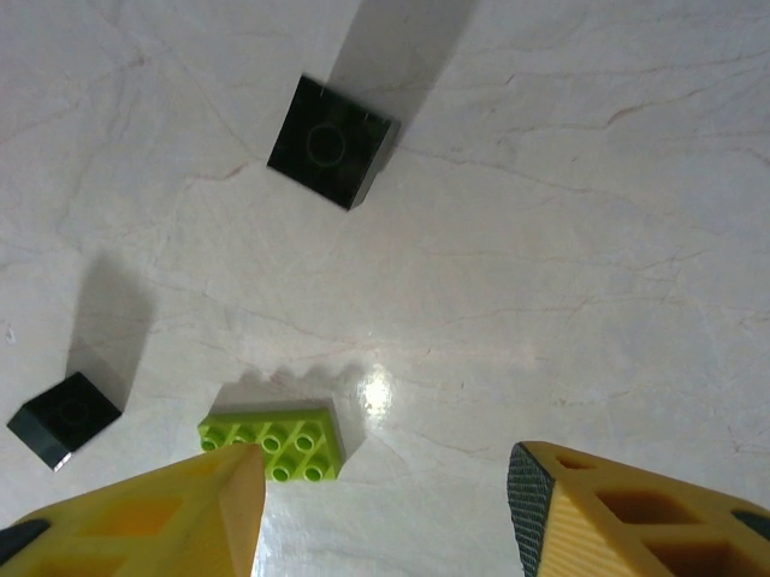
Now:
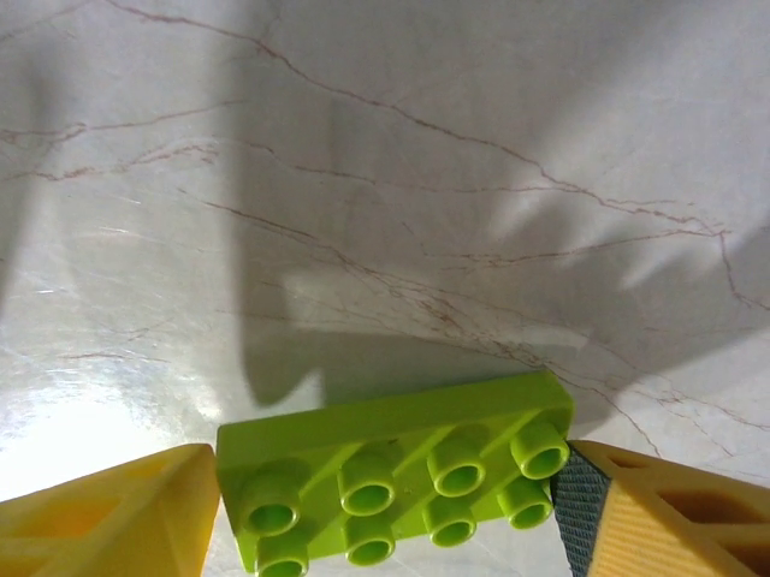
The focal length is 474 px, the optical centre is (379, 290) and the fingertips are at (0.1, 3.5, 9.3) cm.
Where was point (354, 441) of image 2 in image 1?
[237, 424]
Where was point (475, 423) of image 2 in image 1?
[278, 426]
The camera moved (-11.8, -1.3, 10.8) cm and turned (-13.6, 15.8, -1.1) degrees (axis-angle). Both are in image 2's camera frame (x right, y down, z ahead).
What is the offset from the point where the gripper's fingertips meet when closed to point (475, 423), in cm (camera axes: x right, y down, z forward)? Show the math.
Match in image 1: (278, 426)
Lens distortion: small
Corrected for the turn = (278, 426) rotated by (13.6, -15.8, 1.1) degrees = (134, 314)
Disparity in x = 134 − 475 = -341 px
Pixels from centre = 134 − 379 = -245 px
Depth = (focal length × move right − pixels from centre × move ahead) / disparity = (474 × (-11.8) − (-245) × 10.8) / (-341) = (-5593.2 − (-2646)) / (-341) = -2947.2 / (-341) = 8.6 cm
Right of the camera = (x − centre x) × depth / focal length = (475 − 379) × 8.6 / 474 = 1.7 cm
Down from the camera = (y − centre y) × depth / focal length = (423 − 290) × 8.6 / 474 = 2.4 cm
From the fingertips = (right, down, depth) − fingertips = (1.7, 2.4, 8.6) − (0.1, 3.5, 9.3) = (1.6, -1.1, -0.7) cm
Between the fingers? maybe
